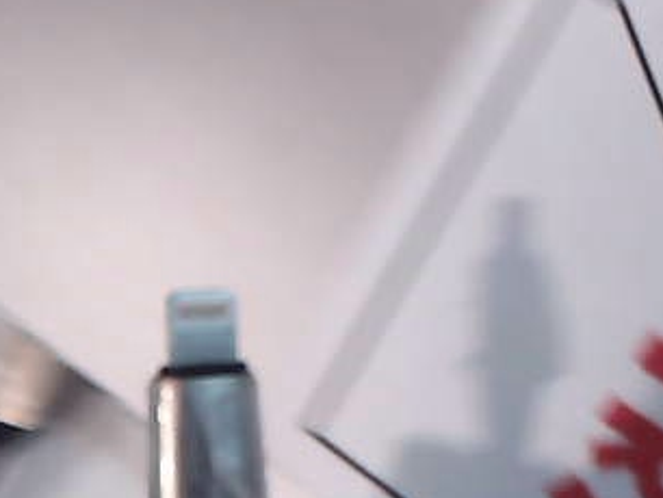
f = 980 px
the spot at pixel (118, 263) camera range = 16.3 centimeters
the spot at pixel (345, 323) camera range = 14.8 centimeters
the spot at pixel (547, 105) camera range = 14.2 centimeters
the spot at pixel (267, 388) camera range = 15.0 centimeters
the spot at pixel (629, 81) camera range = 13.8 centimeters
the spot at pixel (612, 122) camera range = 13.8 centimeters
